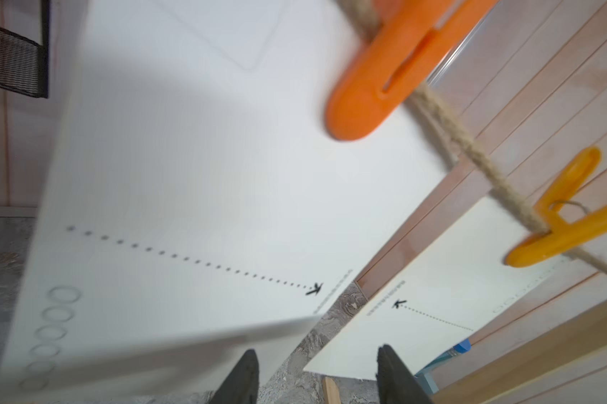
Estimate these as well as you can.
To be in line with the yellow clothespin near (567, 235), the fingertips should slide 0.11m to the right.
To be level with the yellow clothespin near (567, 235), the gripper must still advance 0.03m.
